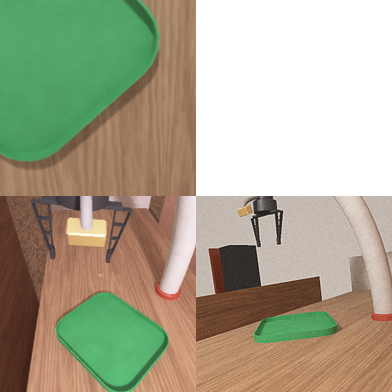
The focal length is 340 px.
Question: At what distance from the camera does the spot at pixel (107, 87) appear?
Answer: 16.1 in

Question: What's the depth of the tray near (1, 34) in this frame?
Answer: 14.4 in

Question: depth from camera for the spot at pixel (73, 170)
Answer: 18.1 in

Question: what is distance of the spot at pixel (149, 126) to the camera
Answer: 17.4 in

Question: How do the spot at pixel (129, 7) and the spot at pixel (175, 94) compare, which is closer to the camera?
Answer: the spot at pixel (129, 7)

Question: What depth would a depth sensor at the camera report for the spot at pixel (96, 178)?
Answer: 18.5 in

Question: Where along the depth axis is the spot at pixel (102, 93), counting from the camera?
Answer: 16.2 in

